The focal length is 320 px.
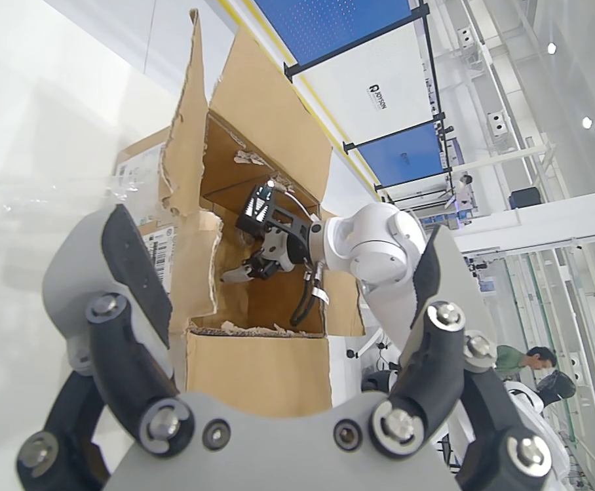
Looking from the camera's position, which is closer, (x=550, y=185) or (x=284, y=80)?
(x=284, y=80)

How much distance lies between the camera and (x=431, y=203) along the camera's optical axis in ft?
17.198

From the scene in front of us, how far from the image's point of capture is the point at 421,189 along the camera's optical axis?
500.1 centimetres

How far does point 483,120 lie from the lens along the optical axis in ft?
16.985

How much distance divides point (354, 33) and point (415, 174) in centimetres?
252.0

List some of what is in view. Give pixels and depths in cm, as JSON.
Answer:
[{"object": "box", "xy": [263, 129], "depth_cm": 40.2}]

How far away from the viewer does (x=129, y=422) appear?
0.067 meters

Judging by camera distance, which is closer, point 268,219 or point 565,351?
point 268,219

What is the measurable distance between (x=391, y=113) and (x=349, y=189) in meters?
0.971

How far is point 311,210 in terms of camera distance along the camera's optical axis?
0.563 m

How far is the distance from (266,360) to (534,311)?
6891 millimetres

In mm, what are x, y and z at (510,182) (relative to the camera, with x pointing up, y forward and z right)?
(1087, 5424, 3691)

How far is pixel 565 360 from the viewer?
5397 millimetres

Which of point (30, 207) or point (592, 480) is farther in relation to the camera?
point (592, 480)

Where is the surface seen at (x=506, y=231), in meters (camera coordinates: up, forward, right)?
(0.229, 5.078, 3.336)

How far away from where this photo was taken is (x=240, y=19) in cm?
197.3

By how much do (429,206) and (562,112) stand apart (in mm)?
2737

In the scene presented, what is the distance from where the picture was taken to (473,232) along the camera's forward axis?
5293 mm
